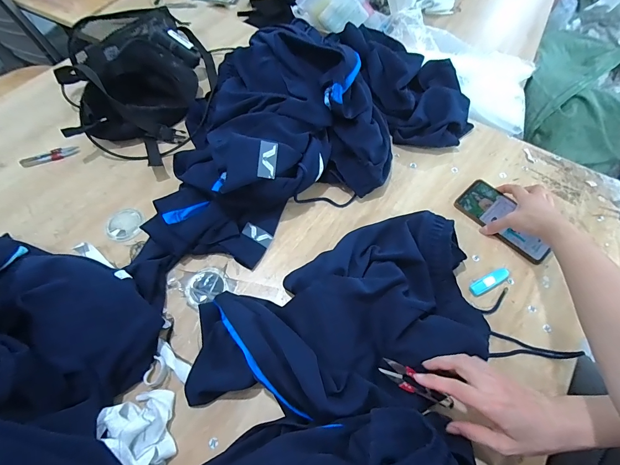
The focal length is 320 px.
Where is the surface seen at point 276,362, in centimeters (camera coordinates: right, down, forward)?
(-4.1, 16.0, 39.4)

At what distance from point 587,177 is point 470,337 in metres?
0.434

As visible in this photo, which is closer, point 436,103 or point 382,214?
point 382,214

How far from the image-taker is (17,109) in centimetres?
66.5

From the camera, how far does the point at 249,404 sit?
0.424m

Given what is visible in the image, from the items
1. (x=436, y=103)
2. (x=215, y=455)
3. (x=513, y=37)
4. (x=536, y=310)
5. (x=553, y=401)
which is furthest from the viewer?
(x=513, y=37)

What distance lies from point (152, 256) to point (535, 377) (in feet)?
1.911

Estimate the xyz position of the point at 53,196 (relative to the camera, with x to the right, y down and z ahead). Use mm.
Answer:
(-472, -66, 591)

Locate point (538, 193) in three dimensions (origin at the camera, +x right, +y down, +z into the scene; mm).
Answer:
(369, -63, 519)

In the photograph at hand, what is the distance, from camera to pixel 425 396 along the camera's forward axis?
1.356 feet

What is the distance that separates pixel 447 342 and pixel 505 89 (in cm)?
63.3

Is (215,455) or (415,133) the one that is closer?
(215,455)

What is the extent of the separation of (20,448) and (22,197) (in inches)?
18.77

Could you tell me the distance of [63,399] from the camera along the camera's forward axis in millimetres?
371

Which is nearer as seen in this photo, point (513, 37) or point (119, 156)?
point (119, 156)

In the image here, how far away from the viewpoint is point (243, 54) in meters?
0.597

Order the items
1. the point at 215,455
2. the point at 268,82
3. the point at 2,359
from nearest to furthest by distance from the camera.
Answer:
the point at 2,359, the point at 215,455, the point at 268,82

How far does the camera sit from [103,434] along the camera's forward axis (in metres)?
0.375

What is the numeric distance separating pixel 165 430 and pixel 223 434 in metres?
0.072

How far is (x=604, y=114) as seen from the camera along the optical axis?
1.321 m

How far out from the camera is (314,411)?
0.383 meters

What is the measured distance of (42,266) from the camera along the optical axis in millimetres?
448

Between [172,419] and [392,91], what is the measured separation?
680 mm
